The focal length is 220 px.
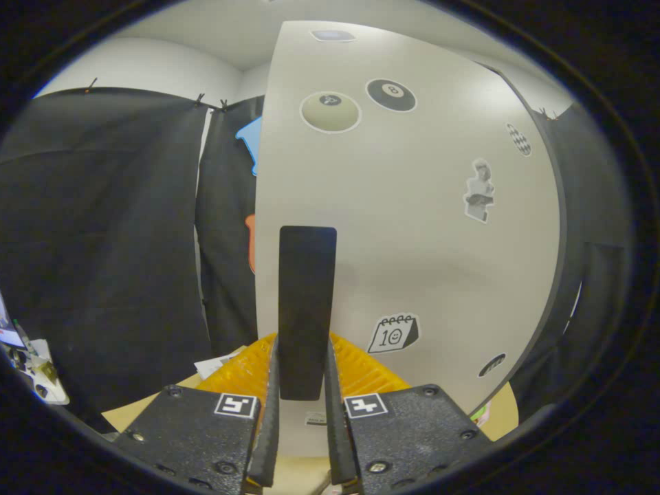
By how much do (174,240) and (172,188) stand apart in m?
0.326

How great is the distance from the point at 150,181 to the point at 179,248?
0.448 m

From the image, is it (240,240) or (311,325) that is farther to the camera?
(240,240)

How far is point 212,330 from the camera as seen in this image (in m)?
1.121

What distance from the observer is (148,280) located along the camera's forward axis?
0.789 metres

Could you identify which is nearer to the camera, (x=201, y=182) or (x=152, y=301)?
(x=152, y=301)

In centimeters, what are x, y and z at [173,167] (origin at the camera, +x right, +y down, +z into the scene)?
(-81.7, -50.7, 89.0)

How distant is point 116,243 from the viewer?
0.633 m

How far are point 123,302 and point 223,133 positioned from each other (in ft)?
4.024

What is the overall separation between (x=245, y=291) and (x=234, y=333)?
326mm

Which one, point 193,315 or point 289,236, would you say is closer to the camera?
point 289,236

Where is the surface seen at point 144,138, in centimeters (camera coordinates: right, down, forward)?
(-90.6, -65.7, 67.5)

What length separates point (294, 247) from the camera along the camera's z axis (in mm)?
123

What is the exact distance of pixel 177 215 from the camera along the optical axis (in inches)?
37.52

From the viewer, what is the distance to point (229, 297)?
1.089 metres

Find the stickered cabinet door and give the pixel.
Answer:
(423, 226)

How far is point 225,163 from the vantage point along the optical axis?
107.9cm

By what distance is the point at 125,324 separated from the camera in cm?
62.4
